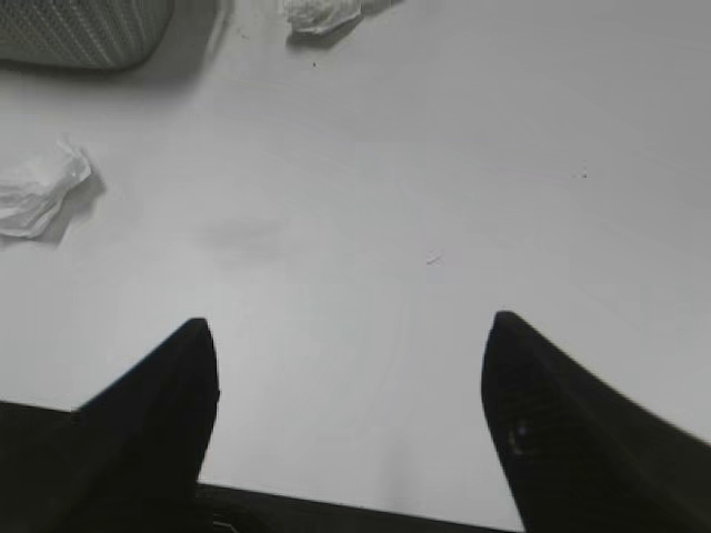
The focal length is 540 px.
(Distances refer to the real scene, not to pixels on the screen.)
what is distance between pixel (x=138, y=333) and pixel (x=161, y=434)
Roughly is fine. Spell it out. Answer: Twenty-four centimetres
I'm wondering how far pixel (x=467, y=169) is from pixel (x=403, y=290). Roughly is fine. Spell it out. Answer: Ten centimetres
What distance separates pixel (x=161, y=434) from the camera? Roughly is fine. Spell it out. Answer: Nine centimetres
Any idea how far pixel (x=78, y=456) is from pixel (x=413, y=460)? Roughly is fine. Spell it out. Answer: Twenty-four centimetres
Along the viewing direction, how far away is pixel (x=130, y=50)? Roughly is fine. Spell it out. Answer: Thirty-five centimetres
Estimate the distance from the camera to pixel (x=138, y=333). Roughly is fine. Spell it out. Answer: Thirty-one centimetres
